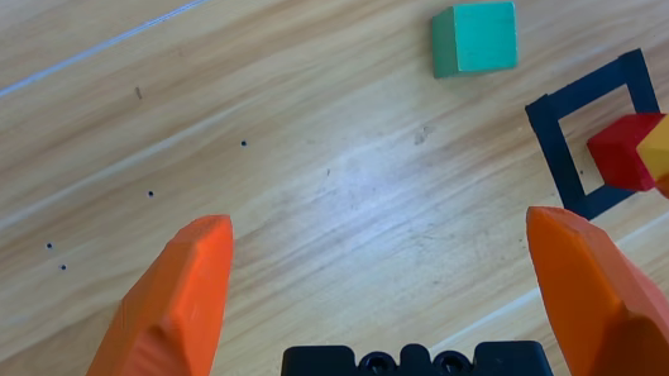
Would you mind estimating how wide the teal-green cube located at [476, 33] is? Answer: about 5.2 cm
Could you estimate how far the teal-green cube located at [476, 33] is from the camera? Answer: about 30.0 cm
